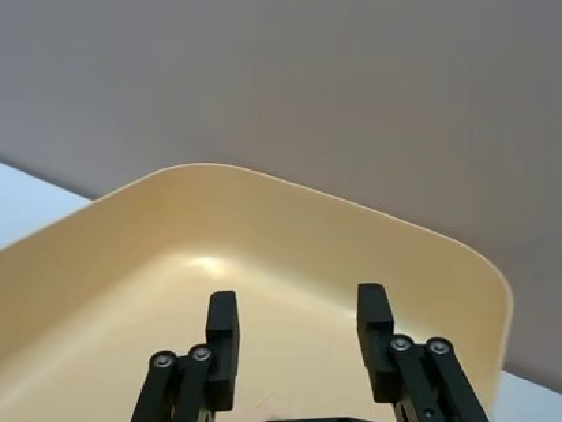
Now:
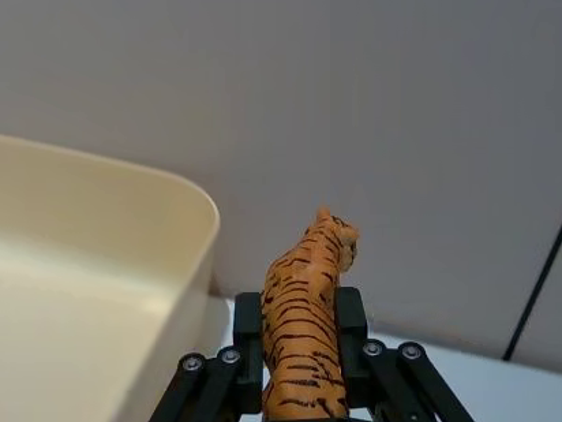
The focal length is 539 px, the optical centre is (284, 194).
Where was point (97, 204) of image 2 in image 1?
[379, 256]
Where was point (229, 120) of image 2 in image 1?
[532, 201]
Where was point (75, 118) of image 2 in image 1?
[375, 178]
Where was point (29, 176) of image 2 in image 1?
[321, 223]
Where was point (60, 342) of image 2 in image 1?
[341, 379]
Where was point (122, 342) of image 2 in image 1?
hidden
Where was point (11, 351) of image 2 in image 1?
[301, 380]
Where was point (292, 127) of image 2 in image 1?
out of view
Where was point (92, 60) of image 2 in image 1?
[406, 131]
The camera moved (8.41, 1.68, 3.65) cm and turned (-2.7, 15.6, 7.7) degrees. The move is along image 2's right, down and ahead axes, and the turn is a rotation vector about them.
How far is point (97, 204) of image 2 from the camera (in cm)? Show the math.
Same point in image 1: (379, 256)
Lens distortion: small
Corrected for the turn = (379, 256) rotated by (2.7, -15.6, -7.7) degrees = (237, 226)
Shift in x = 237 - 97 = 140 px
Pixels from centre = 237 - 284 = -47 px
Depth = (focal length * move right - pixels from centre * move ahead) / shift = (539 * 8.41 - (-47) * 3.65) / 140 = (4532.99 - (-171.55)) / 140 = 4704.54 / 140 = 33.6 cm
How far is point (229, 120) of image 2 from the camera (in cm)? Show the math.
Same point in image 1: (532, 201)
Lens distortion: small
Corrected for the turn = (532, 201) rotated by (2.7, -15.6, -7.7) degrees = (368, 155)
Shift in x = 368 - 229 = 139 px
Pixels from centre = 368 - 284 = 84 px
Depth = (focal length * move right - pixels from centre * move ahead) / shift = (539 * 8.41 - 84 * 3.65) / 139 = (4532.99 - 306.6) / 139 = 4226.39 / 139 = 30.4 cm
